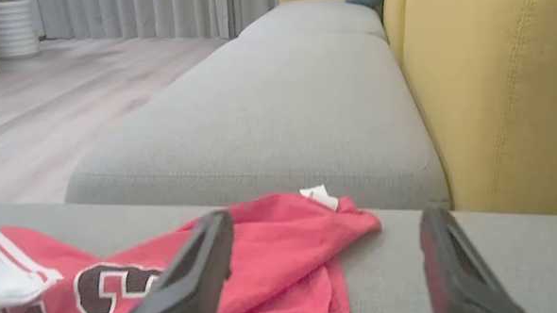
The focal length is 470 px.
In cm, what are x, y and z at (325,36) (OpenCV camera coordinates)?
(14.7, -37.5, 147.0)

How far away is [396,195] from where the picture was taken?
614mm

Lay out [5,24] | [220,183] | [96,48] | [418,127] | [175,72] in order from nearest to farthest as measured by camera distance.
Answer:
1. [220,183]
2. [418,127]
3. [175,72]
4. [5,24]
5. [96,48]

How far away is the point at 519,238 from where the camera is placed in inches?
15.29

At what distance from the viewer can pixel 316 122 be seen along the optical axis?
0.732m

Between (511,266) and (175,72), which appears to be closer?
(511,266)

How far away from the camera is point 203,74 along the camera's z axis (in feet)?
3.543

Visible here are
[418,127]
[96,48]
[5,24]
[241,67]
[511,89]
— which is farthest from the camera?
[96,48]

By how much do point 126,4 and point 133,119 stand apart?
11.172ft

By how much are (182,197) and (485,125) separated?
403 millimetres

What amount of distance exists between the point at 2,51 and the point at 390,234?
3515mm

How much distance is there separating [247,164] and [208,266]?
55.6 cm

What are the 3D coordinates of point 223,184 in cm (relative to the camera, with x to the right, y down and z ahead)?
(-7.4, 3.8, 64.0)

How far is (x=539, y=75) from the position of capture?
482mm

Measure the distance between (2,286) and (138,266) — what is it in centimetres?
13.2

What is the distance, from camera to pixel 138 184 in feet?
2.156

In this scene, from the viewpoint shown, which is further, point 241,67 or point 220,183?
point 241,67

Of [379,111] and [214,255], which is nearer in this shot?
[214,255]

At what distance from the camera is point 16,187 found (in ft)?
4.700

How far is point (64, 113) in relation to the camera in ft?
6.835

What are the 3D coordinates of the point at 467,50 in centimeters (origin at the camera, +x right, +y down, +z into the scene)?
(25.2, -14.2, 61.0)

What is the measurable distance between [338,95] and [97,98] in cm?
173.0

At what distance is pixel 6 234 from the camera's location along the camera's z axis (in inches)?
15.76
